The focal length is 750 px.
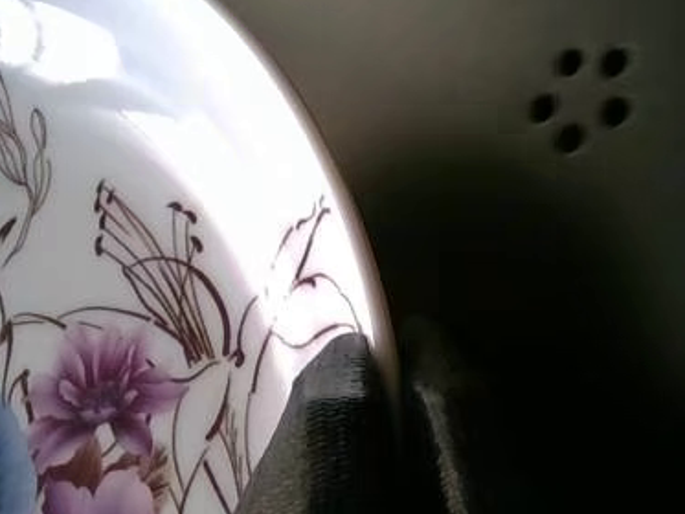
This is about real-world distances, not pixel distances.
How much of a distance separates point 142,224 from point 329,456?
76 millimetres

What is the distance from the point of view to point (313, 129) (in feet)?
0.301

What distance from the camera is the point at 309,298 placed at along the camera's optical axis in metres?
0.103

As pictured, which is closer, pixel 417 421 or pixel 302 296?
pixel 417 421

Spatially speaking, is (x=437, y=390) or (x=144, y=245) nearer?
(x=437, y=390)

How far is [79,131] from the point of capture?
0.139m

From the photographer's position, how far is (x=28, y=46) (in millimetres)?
138

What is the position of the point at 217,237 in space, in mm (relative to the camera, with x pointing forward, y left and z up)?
(121, 20, 3)

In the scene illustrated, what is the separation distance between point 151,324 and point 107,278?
0.045 feet

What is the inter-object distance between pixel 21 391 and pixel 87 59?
0.206 feet

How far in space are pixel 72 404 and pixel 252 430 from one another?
39mm

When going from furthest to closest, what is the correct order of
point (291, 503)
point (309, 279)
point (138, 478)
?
1. point (138, 478)
2. point (309, 279)
3. point (291, 503)

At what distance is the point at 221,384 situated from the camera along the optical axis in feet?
0.393

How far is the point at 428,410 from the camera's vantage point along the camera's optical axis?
0.074 m

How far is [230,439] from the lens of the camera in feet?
0.385

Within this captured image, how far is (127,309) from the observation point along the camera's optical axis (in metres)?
0.132

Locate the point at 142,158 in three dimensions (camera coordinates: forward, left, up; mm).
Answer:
(131, 35, 17)

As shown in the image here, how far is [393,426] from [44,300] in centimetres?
8.9

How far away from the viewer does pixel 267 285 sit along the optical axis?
0.113m

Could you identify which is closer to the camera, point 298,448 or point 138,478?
point 298,448

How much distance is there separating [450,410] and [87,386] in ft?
0.272

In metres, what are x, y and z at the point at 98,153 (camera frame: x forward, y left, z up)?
(0.137, 0.045, 0.019)

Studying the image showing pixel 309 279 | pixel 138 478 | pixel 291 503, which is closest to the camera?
pixel 291 503
